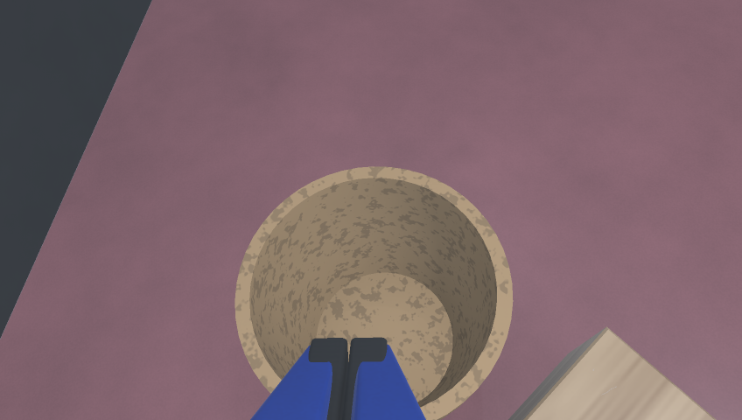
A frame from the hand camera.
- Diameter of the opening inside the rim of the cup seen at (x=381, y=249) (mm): 73
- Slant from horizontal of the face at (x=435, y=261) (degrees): 82
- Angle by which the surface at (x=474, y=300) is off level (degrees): 84
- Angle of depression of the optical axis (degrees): 62
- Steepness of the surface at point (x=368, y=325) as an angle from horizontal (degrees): 0
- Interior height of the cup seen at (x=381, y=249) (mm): 70
